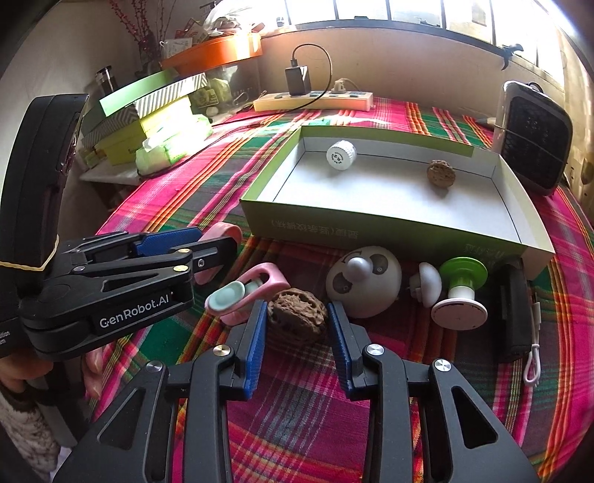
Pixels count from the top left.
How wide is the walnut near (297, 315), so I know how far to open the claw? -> 3.0 centimeters
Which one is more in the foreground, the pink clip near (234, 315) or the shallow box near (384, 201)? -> the pink clip
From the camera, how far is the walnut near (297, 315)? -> 10.4 centimeters
